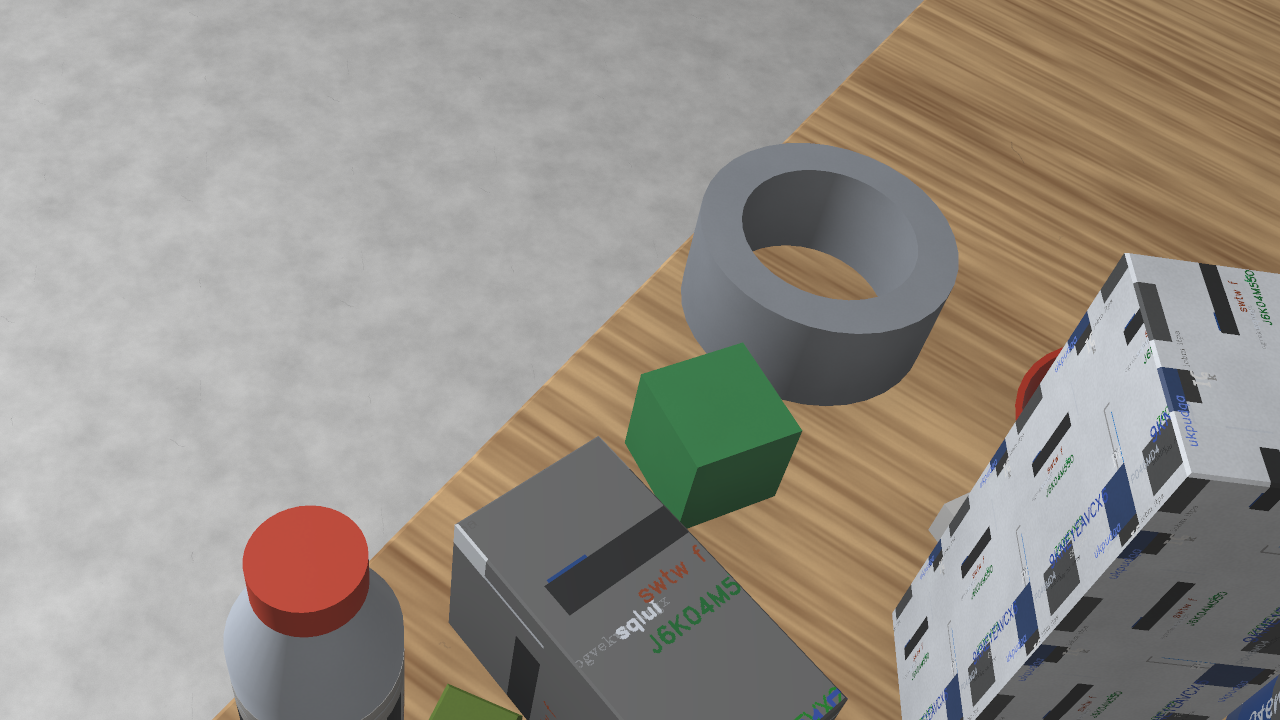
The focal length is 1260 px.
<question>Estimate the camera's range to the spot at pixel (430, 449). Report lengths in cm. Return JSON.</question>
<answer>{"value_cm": 145.8}</answer>
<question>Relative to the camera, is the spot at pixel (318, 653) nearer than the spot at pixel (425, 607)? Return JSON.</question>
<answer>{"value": true}</answer>
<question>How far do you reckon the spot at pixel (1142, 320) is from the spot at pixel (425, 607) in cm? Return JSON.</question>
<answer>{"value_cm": 26.3}</answer>
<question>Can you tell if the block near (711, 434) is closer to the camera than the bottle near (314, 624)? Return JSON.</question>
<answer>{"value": false}</answer>
